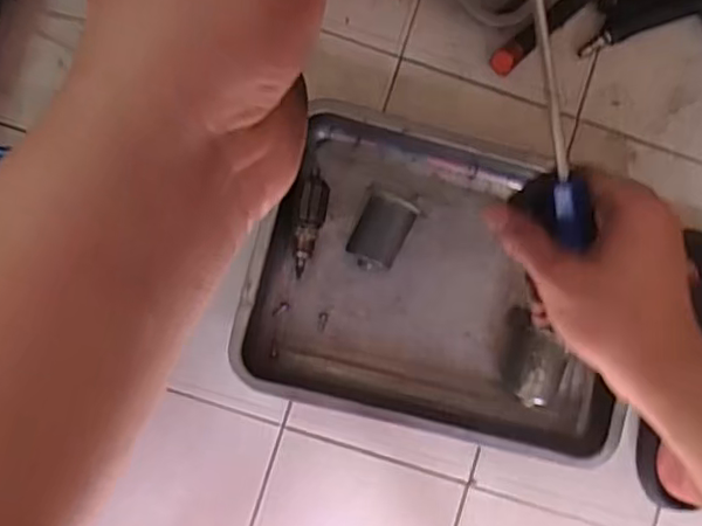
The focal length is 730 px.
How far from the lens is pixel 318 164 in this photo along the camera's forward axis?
75.3 centimetres

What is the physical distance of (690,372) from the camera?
1.061ft

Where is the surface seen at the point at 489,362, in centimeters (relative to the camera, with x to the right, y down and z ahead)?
(14.5, 10.4, 75.7)

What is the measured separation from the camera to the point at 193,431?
0.70m

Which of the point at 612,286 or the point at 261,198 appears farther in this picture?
the point at 612,286

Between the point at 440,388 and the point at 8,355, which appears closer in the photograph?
the point at 8,355

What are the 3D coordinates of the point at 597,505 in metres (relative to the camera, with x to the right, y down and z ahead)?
(0.255, 0.251, 0.750)

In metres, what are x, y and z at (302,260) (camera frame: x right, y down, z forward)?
(-0.049, -0.003, 0.726)

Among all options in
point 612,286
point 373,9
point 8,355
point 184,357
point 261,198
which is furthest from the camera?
point 373,9

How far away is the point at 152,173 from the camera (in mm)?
160

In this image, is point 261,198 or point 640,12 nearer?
point 261,198

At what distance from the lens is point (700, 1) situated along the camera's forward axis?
75.1 cm

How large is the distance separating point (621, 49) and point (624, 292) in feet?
1.73

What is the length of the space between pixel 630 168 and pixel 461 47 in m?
0.22

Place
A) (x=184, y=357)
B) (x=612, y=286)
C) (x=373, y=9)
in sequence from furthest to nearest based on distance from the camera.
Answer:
1. (x=373, y=9)
2. (x=184, y=357)
3. (x=612, y=286)

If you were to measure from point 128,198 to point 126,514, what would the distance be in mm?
598

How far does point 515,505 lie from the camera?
0.75 m

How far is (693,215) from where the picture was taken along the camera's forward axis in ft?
2.58

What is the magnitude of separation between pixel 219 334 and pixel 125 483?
161 millimetres

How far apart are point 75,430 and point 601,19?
757mm

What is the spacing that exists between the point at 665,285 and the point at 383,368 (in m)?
0.44

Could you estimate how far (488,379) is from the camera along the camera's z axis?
0.76 metres

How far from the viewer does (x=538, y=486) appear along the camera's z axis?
74.9 centimetres
